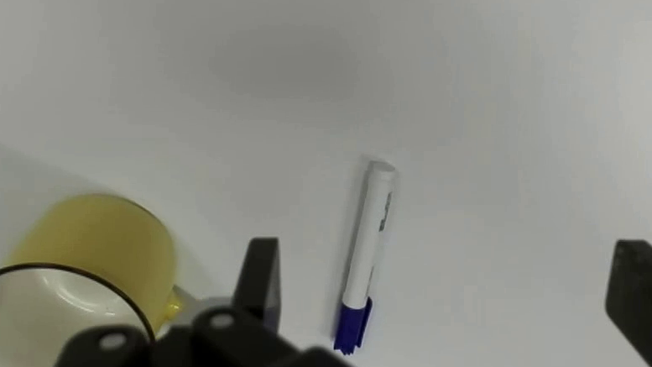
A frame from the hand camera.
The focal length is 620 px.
* **distance camera to the mug near column 107, row 235:** 32 centimetres
* **the surface at column 550, row 347 depth from viewpoint:** 42 centimetres
* **measured depth of the surface at column 183, row 220:** 37 centimetres
* **the surface at column 157, row 186 distance from lens:** 36 centimetres
